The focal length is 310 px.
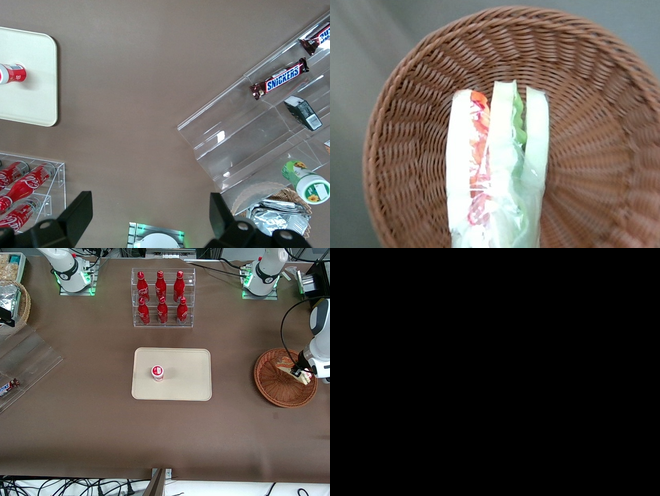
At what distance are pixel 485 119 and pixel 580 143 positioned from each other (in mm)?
179

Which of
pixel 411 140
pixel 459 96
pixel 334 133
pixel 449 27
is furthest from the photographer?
pixel 334 133

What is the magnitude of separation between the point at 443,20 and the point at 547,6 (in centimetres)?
11.4

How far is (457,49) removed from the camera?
30.2cm

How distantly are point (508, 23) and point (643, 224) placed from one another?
0.217m

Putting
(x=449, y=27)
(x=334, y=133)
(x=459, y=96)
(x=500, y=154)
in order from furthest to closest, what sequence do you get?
(x=334, y=133) → (x=449, y=27) → (x=459, y=96) → (x=500, y=154)

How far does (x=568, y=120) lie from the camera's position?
0.305 meters

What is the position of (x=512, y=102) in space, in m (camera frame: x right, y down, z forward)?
(0.009, -0.011, 0.153)

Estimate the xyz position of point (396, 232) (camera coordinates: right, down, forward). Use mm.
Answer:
(-97, 106, 311)

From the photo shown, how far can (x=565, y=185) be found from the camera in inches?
12.11

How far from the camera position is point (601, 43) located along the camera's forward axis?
10.04 inches

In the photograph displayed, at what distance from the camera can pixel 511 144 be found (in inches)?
5.33

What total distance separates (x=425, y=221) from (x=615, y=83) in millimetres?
238

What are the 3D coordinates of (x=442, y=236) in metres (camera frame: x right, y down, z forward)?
(-0.056, 0.120, 0.335)

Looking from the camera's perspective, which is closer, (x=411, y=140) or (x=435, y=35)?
(x=435, y=35)

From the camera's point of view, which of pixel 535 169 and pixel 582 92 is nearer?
pixel 535 169

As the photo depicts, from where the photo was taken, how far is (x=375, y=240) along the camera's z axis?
0.370 m

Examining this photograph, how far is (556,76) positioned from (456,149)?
0.197m

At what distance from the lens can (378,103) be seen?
0.303 meters

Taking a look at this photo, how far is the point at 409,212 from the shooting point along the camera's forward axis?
0.328 meters

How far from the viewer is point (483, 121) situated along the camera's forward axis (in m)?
0.149

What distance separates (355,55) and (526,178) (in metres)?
0.315
